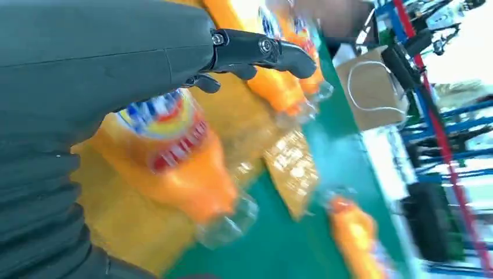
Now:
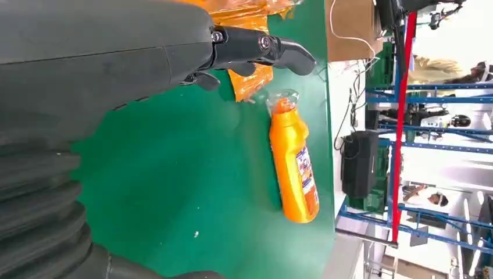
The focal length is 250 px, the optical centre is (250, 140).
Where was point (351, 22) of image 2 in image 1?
[372, 93]
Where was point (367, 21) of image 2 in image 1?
[388, 89]
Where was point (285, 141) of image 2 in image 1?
[353, 242]
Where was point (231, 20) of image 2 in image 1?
[273, 145]
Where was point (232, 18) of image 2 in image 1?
[274, 143]
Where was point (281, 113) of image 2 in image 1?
[340, 213]
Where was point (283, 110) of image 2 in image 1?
[341, 209]
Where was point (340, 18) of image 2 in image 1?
[360, 92]
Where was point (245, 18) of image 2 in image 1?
[283, 137]
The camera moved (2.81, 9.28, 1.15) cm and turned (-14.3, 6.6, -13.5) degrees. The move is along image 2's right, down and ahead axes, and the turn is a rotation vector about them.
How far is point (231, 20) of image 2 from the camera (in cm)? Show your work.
In image 1: (273, 145)
Lens distortion: small
With the camera's turn undone = (273, 145) rotated by (14.3, -6.6, 13.5) degrees = (250, 84)
Disparity in y = 84 - 20 = 64 px
Pixels from centre = 84 - 140 = -56 px
Depth = (focal length · move down - pixels from centre · move ahead) / disparity = (250 · 9.28 - (-56) · 1.15) / 64 = (2320 - (-64.4)) / 64 = 2384.4 / 64 = 37.3 cm
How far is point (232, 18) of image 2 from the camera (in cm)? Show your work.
In image 1: (274, 143)
Lens distortion: small
With the camera's turn undone = (274, 143) rotated by (14.3, -6.6, 13.5) degrees = (252, 82)
Disparity in y = 82 - 18 = 64 px
Pixels from centre = 82 - 140 = -58 px
Depth = (focal length · move down - pixels from centre · move ahead) / disparity = (250 · 9.28 - (-58) · 1.15) / 64 = (2320 - (-66.7)) / 64 = 2386.7 / 64 = 37.3 cm
